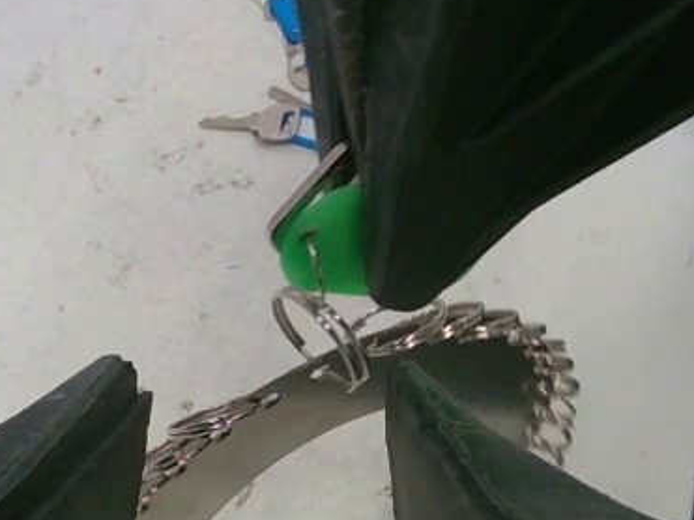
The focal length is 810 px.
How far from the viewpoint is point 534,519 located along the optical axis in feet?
0.253

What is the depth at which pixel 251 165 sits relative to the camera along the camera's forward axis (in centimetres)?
40.6

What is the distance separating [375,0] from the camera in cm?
9.4

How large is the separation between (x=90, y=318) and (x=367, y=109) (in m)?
0.269

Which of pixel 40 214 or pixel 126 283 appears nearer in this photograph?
pixel 126 283

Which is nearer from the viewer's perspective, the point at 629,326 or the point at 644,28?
the point at 644,28

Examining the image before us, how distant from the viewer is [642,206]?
1.300ft

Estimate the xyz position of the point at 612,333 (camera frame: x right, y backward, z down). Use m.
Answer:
(0.112, -0.351, 0.032)

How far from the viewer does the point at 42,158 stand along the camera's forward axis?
40.6 cm

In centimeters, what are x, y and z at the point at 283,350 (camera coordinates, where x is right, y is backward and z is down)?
(-2.7, -34.1, 3.8)

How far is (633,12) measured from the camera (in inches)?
3.94

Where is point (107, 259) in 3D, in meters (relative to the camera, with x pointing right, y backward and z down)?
(-0.111, -0.367, 0.000)

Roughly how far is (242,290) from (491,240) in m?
0.236

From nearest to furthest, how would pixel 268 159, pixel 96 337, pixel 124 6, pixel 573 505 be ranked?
pixel 573 505, pixel 96 337, pixel 268 159, pixel 124 6

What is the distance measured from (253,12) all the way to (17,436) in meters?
0.421

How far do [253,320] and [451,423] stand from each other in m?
0.248

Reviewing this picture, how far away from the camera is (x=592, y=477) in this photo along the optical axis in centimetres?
31.2

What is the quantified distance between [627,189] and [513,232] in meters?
0.064

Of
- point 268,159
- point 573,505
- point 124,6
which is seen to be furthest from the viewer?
point 124,6

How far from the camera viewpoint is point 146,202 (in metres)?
0.389

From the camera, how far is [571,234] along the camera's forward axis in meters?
0.384

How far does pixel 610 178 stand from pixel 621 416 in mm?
130

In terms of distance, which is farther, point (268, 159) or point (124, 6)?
point (124, 6)
